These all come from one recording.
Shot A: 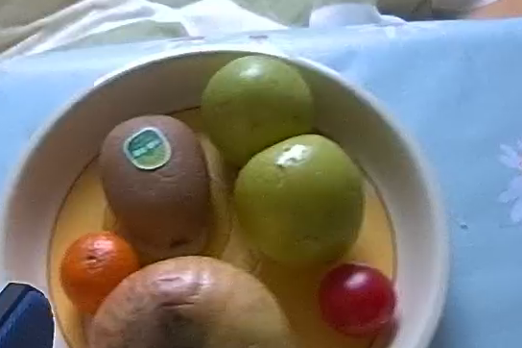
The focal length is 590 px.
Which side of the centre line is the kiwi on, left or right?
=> left
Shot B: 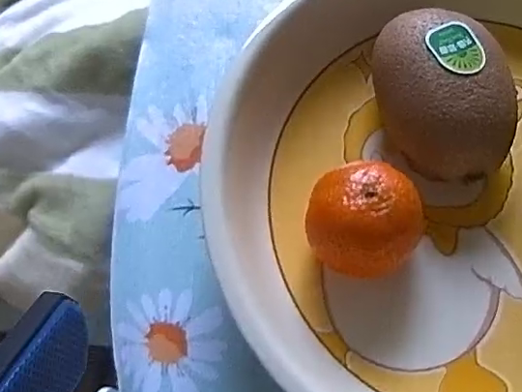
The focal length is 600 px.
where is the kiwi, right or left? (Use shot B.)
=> right
